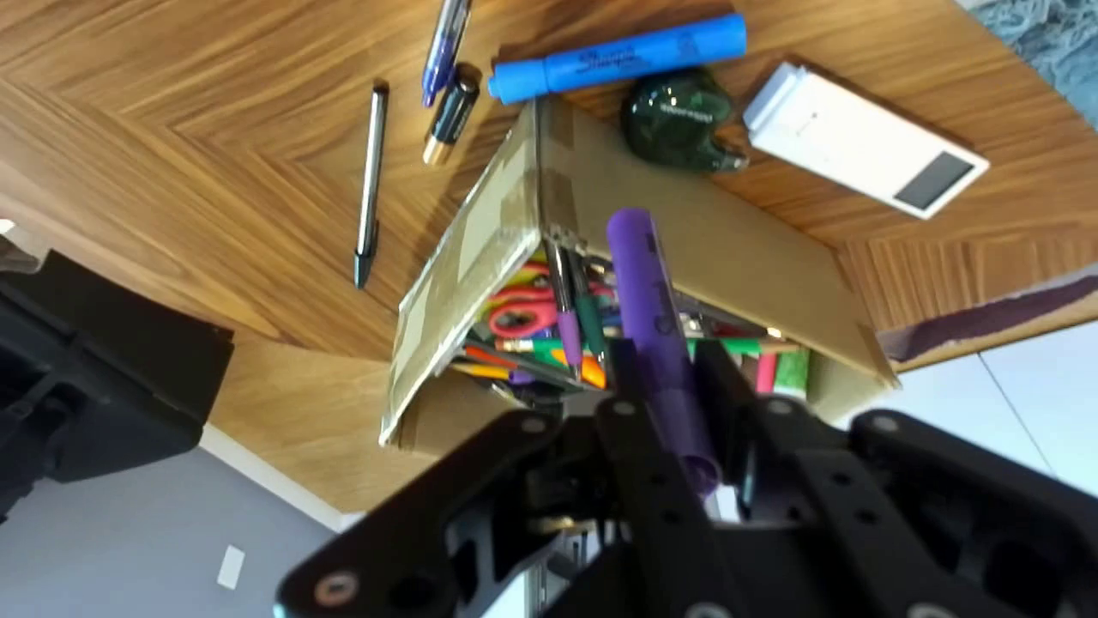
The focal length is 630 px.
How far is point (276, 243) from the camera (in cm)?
39.0
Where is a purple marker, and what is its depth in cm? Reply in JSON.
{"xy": [649, 316], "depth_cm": 17.6}
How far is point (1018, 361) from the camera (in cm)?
176.8
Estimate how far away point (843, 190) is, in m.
0.372
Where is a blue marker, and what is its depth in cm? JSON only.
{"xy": [696, 44], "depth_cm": 28.4}
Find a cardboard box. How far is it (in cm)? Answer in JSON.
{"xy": [566, 174], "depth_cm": 27.9}
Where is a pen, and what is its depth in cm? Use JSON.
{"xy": [379, 99], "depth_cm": 31.1}
